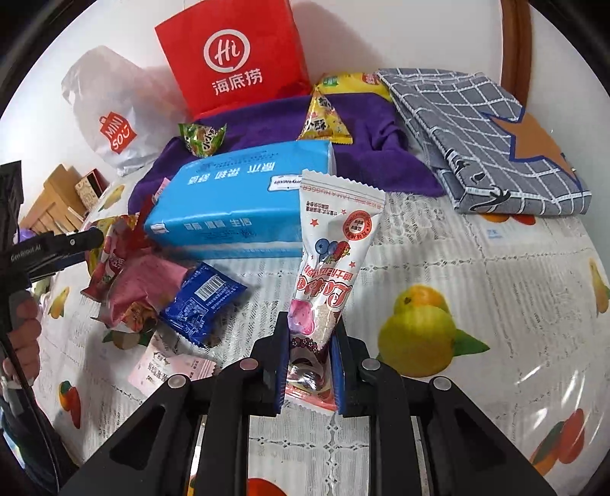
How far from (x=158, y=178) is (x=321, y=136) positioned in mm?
231

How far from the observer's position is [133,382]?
0.414 feet

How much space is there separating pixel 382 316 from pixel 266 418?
0.098m

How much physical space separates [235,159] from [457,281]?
19.7 centimetres

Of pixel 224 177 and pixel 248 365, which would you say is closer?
pixel 248 365

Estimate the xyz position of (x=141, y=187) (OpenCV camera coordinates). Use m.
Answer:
(-0.229, -0.098, 0.248)

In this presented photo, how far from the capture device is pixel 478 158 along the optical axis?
6.73 inches

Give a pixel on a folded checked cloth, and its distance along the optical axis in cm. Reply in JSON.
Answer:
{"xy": [487, 137], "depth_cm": 21.1}

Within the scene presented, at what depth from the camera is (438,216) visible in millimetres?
184

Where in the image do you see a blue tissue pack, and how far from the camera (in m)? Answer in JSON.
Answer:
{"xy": [244, 198], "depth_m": 0.146}

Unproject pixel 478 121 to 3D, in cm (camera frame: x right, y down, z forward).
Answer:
(24.8, -20.4, 23.3)

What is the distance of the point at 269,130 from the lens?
0.324 meters

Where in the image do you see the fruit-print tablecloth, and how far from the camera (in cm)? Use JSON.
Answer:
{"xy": [476, 267], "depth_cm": 15.0}

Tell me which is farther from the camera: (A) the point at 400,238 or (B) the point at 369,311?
(A) the point at 400,238

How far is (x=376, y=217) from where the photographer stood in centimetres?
9.3

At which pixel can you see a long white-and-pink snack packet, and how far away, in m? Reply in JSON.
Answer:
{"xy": [336, 237], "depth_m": 0.097}

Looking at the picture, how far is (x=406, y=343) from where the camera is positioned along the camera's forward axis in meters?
0.131

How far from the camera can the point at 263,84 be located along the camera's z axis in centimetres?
30.5

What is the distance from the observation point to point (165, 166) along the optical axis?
289 mm

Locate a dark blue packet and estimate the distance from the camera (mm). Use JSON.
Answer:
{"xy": [201, 301], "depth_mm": 149}

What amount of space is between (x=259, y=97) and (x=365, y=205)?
1.194 ft

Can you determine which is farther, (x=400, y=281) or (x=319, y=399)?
(x=400, y=281)
